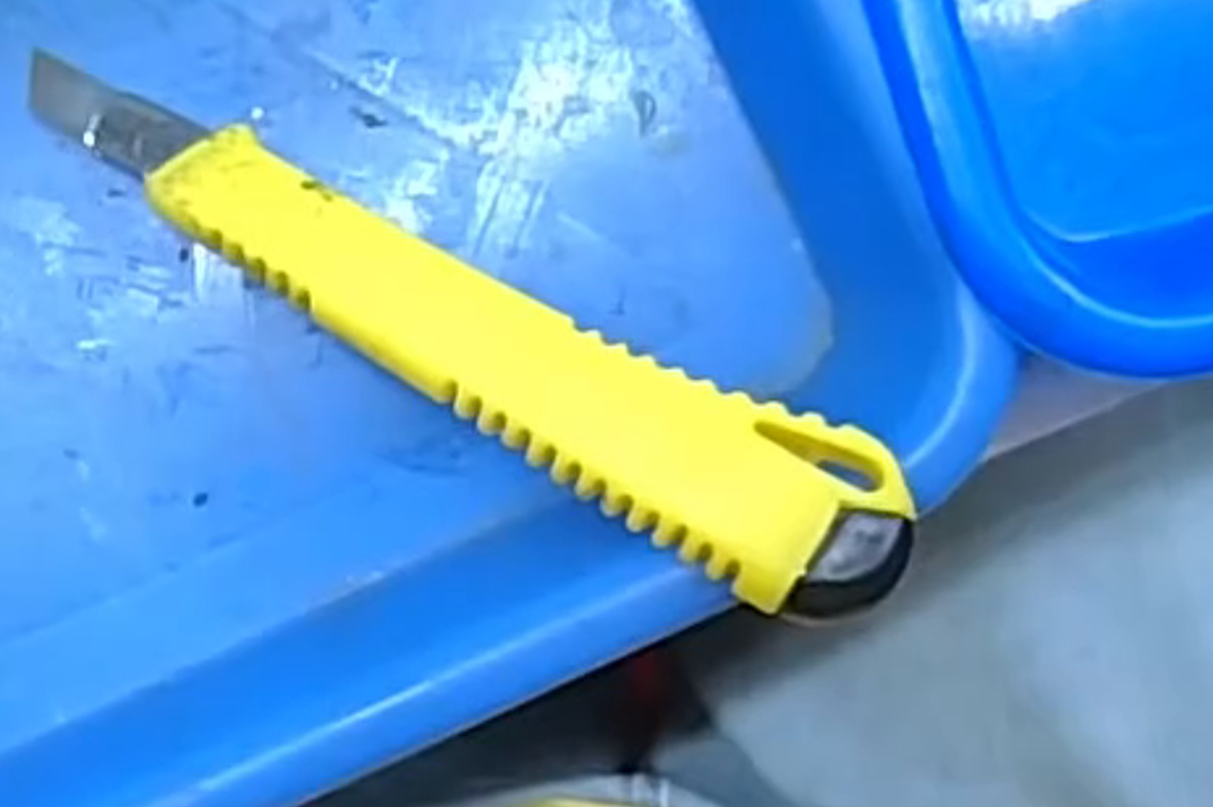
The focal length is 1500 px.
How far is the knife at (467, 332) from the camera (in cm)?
20.1
